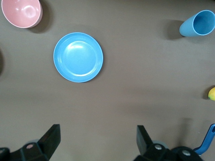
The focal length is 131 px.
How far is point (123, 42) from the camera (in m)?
0.531
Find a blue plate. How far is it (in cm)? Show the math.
Pixel: (78, 57)
Edge pixels: (60, 39), (96, 75)
Size in pixels = sqrt((96 - 60)^2 + (75 - 39)^2) = 51 px
Physical size ≈ 20.1 cm
Distance = focal length * physical size / size in pixels = 131 * 20.1 / 51 = 51.6 cm
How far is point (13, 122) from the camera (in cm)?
59.6
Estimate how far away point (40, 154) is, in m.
0.096
